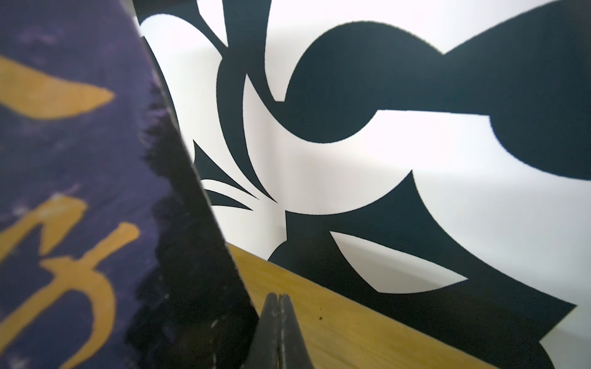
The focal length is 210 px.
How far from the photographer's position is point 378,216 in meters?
0.189

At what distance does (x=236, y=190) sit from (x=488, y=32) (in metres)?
0.254

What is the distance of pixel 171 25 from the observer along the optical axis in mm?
205

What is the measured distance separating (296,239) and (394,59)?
197mm

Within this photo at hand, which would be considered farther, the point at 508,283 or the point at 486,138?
the point at 508,283

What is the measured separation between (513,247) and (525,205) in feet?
0.108

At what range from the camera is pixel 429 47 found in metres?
0.120

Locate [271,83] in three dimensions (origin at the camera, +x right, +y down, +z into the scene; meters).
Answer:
(-0.009, -0.085, 0.182)

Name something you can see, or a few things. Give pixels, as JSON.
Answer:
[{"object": "leaning dark blue cover", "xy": [64, 191]}]

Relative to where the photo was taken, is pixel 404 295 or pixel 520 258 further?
pixel 404 295

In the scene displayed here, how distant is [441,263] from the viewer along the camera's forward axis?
0.581 ft

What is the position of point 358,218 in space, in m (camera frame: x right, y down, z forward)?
(0.074, 0.029, 0.201)

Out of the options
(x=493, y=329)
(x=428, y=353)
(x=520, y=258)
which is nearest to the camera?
(x=428, y=353)

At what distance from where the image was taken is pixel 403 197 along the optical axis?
169mm

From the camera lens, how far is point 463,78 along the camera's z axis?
119mm

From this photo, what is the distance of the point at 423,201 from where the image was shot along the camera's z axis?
6.39 inches

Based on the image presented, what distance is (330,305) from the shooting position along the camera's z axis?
118 millimetres

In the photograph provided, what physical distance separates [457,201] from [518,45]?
9.0cm
